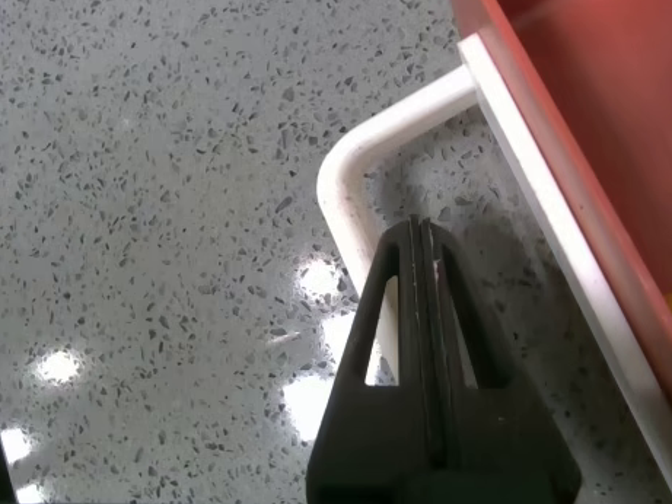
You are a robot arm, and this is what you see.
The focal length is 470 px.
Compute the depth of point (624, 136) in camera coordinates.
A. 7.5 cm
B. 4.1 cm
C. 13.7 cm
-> C
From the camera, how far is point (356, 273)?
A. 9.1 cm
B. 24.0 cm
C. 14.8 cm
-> C
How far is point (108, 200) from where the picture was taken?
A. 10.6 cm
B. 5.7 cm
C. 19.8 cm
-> C
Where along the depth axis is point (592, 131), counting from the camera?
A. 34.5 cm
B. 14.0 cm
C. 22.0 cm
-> B
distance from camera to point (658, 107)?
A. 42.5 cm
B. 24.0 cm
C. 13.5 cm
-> C
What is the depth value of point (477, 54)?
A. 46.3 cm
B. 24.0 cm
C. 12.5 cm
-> C
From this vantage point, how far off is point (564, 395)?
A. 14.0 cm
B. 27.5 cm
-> A
